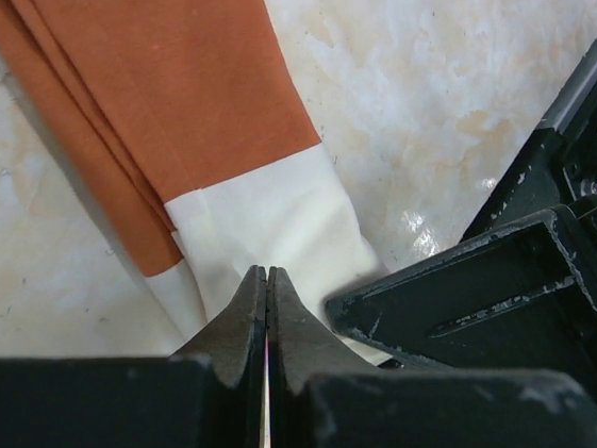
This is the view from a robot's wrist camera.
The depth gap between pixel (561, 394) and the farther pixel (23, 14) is 3.5 in.
